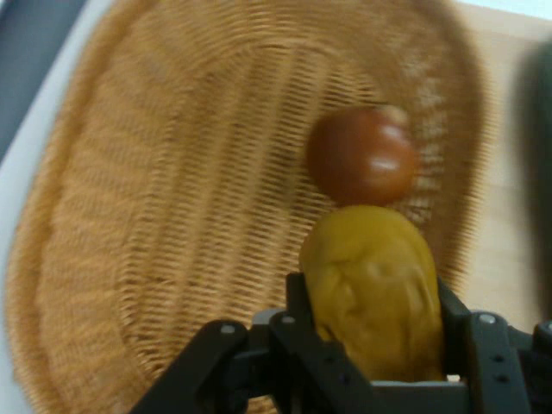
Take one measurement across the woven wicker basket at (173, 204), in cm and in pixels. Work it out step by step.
Actual span ≈ 26.6 cm
Opposite edges: (26, 207), (476, 207)
Span in the image = 476 − 26 = 450 px
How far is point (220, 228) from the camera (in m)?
0.37
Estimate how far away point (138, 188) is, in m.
0.38
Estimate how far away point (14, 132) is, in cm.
41.1
